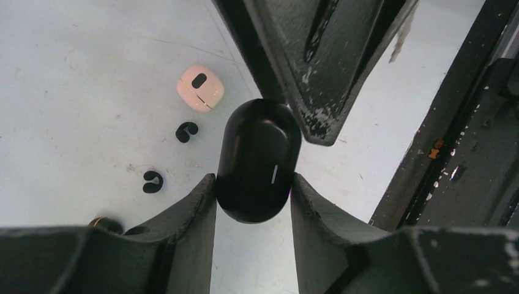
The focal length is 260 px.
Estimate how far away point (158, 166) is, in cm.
31.6
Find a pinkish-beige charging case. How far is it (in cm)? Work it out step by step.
Position in the image: (199, 85)
Opposite edges: (184, 72), (216, 104)
Span in pixels = √((216 − 184)² + (104 − 72)²) = 45 px
True span ≈ 5.2 cm
Depth = focal length × true span / span in pixels = 260 × 5.2 / 45 = 30.0 cm
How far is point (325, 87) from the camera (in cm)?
9.2
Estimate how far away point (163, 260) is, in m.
0.06
